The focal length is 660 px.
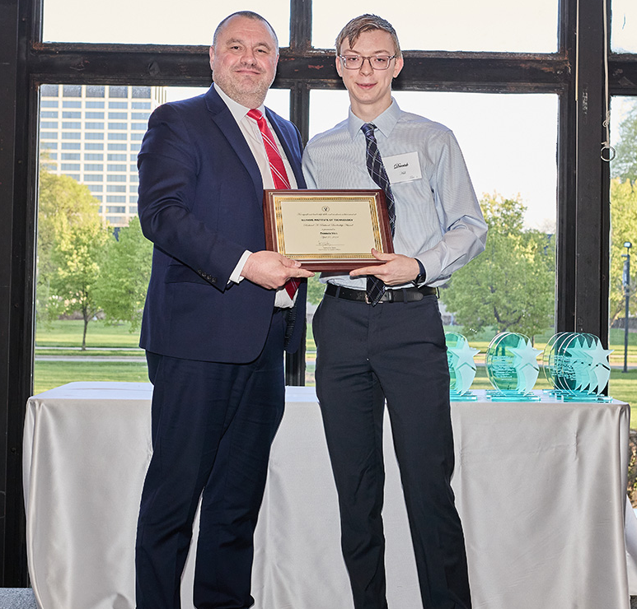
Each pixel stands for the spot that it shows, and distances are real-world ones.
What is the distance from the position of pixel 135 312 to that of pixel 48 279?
1.40 ft

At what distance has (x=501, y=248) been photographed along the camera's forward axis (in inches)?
122

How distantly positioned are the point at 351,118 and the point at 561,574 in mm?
1747

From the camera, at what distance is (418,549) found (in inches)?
75.4

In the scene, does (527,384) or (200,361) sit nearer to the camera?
(200,361)

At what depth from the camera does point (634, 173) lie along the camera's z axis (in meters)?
3.11

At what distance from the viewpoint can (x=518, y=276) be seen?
3109 mm

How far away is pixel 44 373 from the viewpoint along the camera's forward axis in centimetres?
307

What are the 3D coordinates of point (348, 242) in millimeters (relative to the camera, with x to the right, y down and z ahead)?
(85, -179, 1889)

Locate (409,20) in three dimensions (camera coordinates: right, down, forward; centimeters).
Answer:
(42, -133, 306)

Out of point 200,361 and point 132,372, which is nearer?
point 200,361

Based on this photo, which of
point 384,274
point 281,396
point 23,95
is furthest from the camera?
point 23,95

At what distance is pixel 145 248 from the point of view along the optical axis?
3.08 meters

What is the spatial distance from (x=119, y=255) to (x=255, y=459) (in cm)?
139

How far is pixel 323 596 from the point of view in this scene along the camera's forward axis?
7.78 feet

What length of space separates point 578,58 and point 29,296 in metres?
2.76

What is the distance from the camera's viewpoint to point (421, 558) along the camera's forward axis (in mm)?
1909

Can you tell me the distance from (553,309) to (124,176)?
212 centimetres

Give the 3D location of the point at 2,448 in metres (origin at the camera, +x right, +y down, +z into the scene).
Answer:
(-1.43, 0.65, 2.98)

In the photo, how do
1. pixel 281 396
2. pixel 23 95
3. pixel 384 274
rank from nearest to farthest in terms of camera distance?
pixel 384 274
pixel 281 396
pixel 23 95

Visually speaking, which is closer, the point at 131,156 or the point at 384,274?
the point at 384,274

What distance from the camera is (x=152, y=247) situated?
3075 millimetres

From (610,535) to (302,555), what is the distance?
1.09 meters
